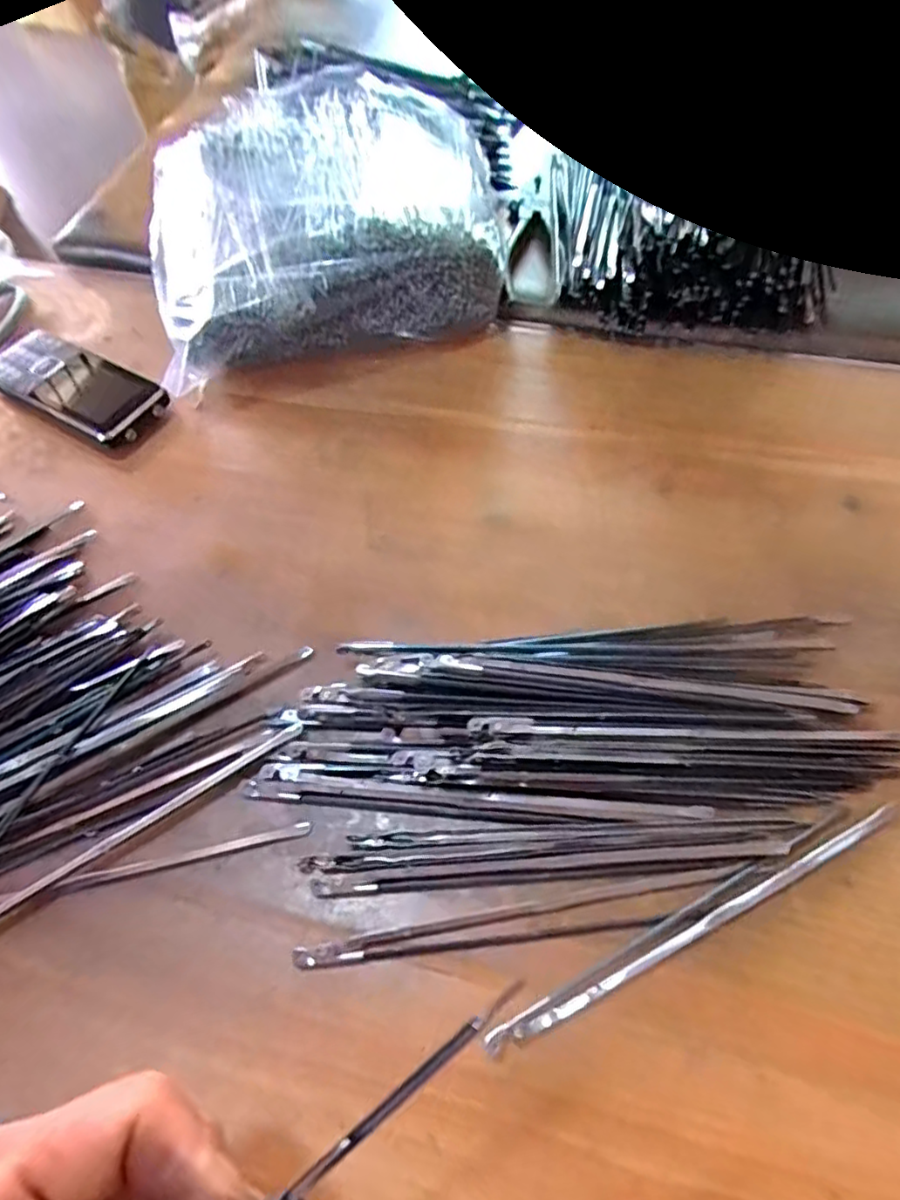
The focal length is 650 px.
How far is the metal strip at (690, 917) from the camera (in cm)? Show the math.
Opposite edges: (485, 1050), (885, 807)
Actual span ≈ 18.0 cm
Apparent span = √((885 - 485)² + (1050 - 807)²) = 468 px
Distance from the camera = focal length × actual span / apparent span = 650 × 18.0 / 468 = 25.0 cm
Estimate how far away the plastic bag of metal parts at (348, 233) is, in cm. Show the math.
Opposite edges: (150, 268), (494, 193)
Actual span ≈ 24.1 cm
Apparent span = √((494 - 150)² + (268 - 193)²) = 352 px
Distance from the camera = focal length × actual span / apparent span = 650 × 24.1 / 352 = 44.5 cm
